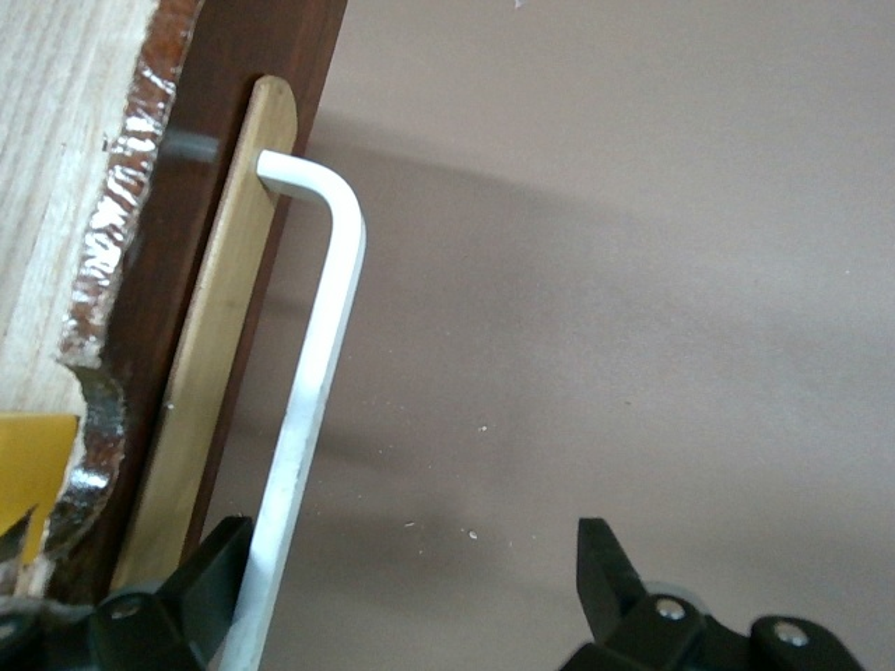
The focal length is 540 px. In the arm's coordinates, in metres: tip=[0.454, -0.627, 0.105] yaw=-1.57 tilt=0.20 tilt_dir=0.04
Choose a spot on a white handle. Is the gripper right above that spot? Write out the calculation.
White handle: pixel (290, 175)
Going straight down, the gripper lands at: (435, 484)
Offset right in the picture ≈ -0.031 m
Offset up in the picture ≈ 0.104 m
Picture right, in the arm's axes = (cos(yaw), sin(yaw)) = (cos(-1.57), sin(-1.57)) = (0.001, -1.000)
Picture up, in the arm's axes = (-sin(yaw), cos(yaw)) = (1.000, 0.001)
Move = offset right × picture right + offset up × picture up = -0.031 × (0.001, -1.000) + 0.104 × (1.000, 0.001) = (0.104, 0.031) m
Target = tip + move = (0.454, -0.627) + (0.104, 0.031) = (0.558, -0.596) m
Length of the move = √(0.104² + 0.031²) = 0.109 m
Lined up (within 0.02 m)? 0.109 ≥ 0.02, so no
